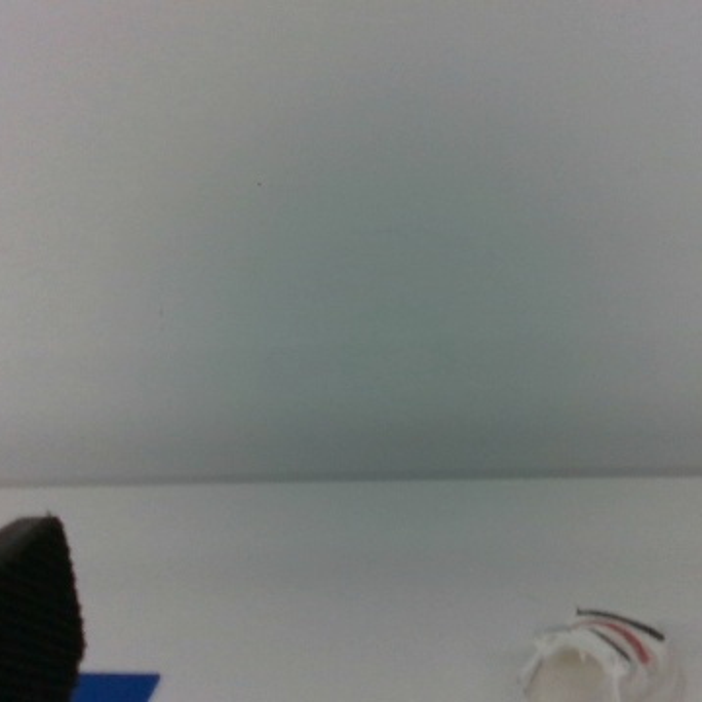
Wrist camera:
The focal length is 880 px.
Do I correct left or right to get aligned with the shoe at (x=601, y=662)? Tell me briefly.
Easy: right.
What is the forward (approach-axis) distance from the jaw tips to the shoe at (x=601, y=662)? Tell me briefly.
8.0 in along the approach axis.
